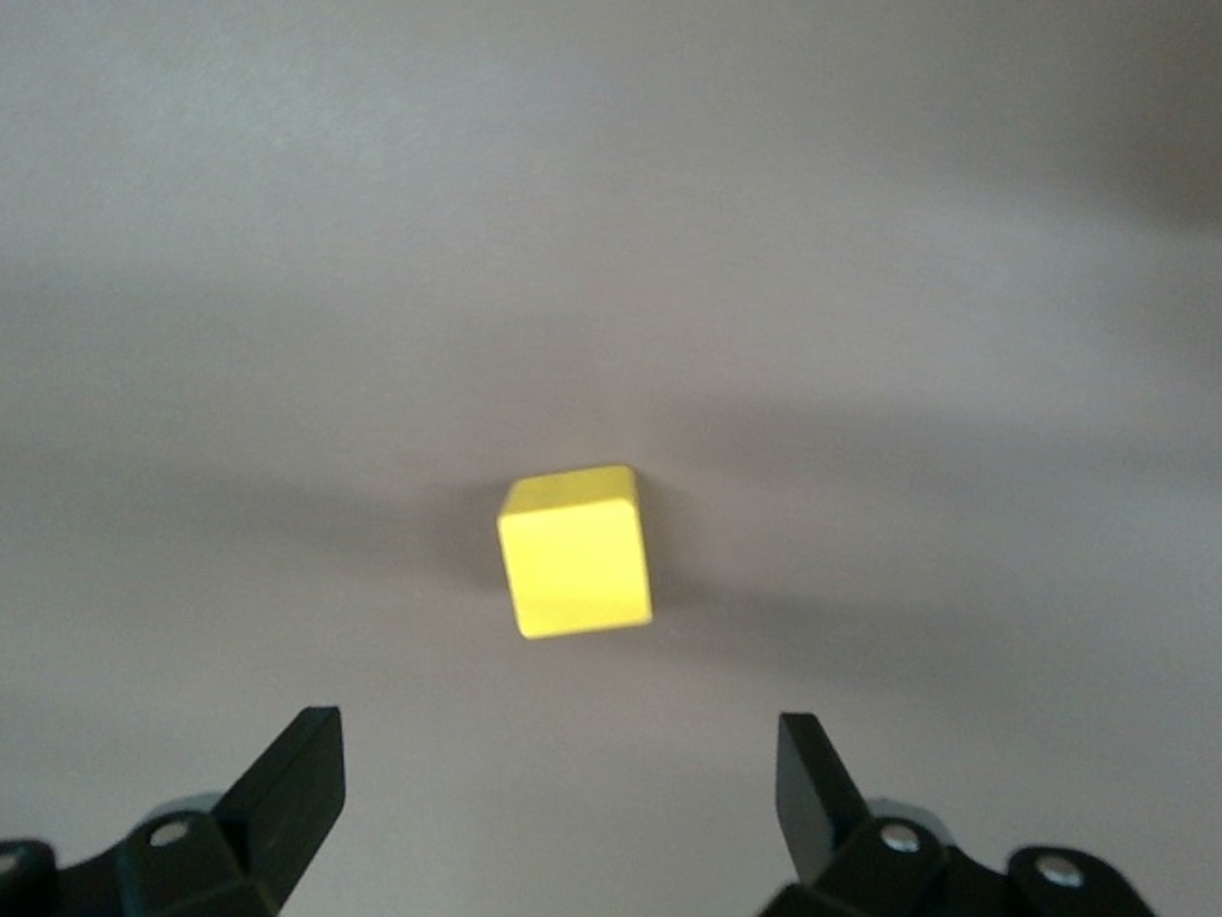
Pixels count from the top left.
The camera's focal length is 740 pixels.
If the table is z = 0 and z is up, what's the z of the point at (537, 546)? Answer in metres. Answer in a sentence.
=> It's 0.047 metres up.
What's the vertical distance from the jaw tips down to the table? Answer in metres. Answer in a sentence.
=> The drop is 0.155 metres.
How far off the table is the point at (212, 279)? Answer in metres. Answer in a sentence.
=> Its height is 0.000 metres.
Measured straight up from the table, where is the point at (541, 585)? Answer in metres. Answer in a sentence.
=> It's 0.047 metres up.
